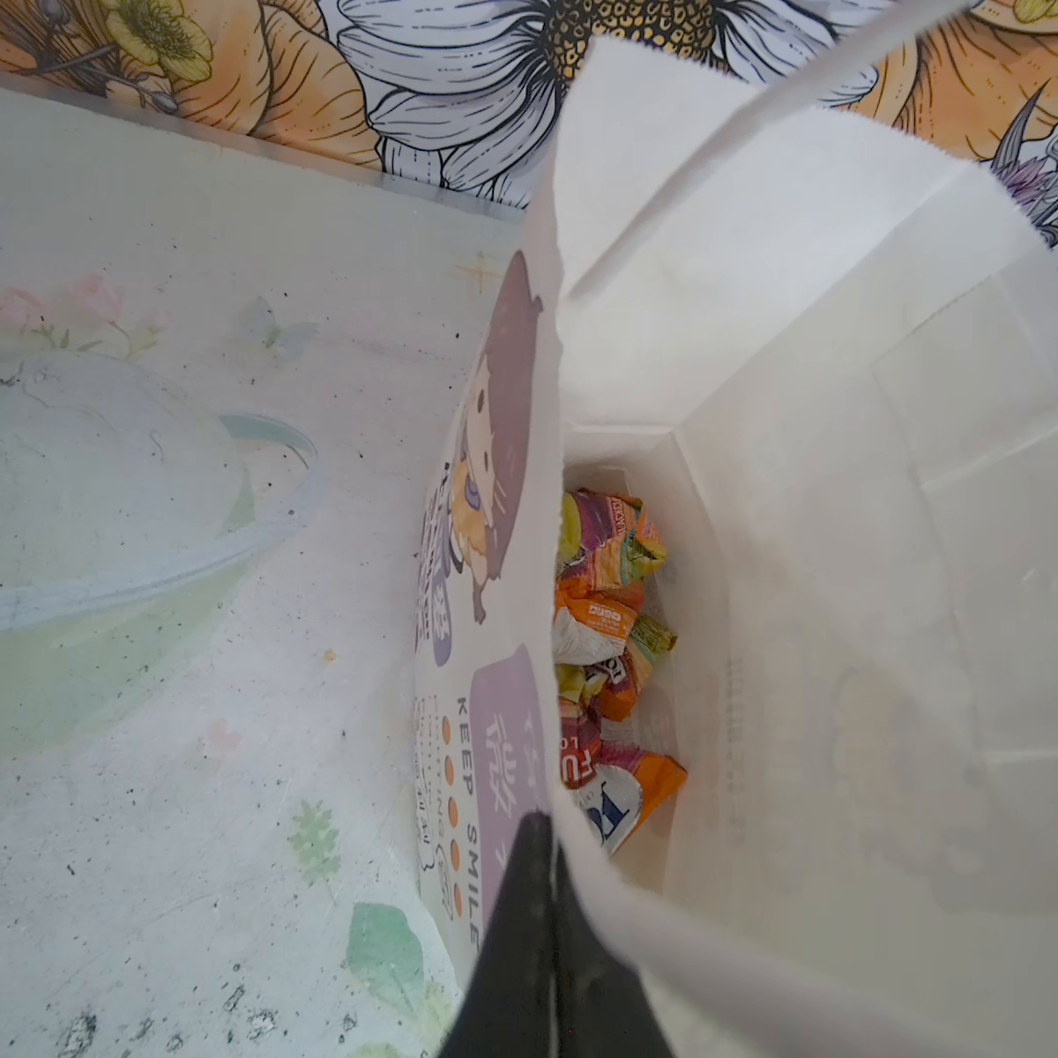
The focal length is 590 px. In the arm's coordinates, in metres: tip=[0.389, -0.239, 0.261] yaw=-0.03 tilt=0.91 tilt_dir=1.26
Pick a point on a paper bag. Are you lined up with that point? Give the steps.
Paper bag: at (868, 350)
Spot straight below the gripper: (471, 825)
Error right in the image ≈ 0.127 m
Error up in the image ≈ 0.138 m
Image right, in the arm's axes = (cos(yaw), sin(yaw)) = (cos(-0.03), sin(-0.03)) = (1.000, -0.030)
Image up, in the arm's axes = (-sin(yaw), cos(yaw)) = (0.030, 1.000)
Move = error right · image right + error up · image up = 0.127 · (1.000, -0.030) + 0.138 · (0.030, 1.000) = (0.131, 0.134) m
New position = tip + move = (0.389, -0.239) + (0.131, 0.134) = (0.520, -0.105) m
Length of the move = √(0.131² + 0.134²) = 0.187 m
Lined up (within 0.02 m)? 0.187 ≥ 0.02, so no
